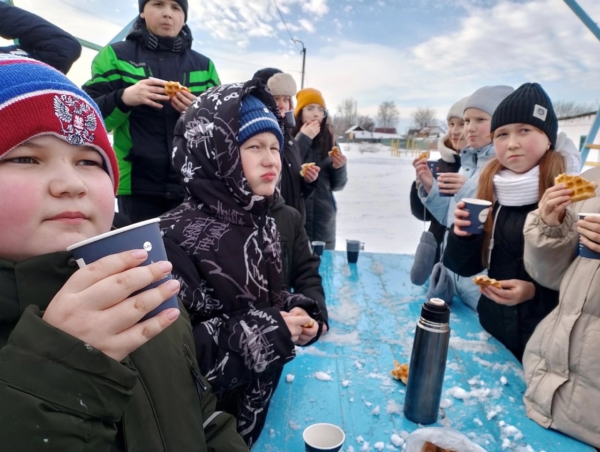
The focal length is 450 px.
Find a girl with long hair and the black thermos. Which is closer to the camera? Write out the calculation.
Girl with long hair: at (509, 218), depth ≈ 145.2 cm
Black thermos: at (428, 363), depth ≈ 110.9 cm
Depths: 110.9 < 145.2
Closer to the camera: black thermos
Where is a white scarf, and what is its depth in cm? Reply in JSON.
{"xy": [517, 187], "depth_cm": 140.1}
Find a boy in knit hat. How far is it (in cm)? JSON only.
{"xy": [236, 250], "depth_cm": 109.6}
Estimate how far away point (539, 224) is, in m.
1.193
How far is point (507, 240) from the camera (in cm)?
143.1
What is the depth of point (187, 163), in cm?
112.8
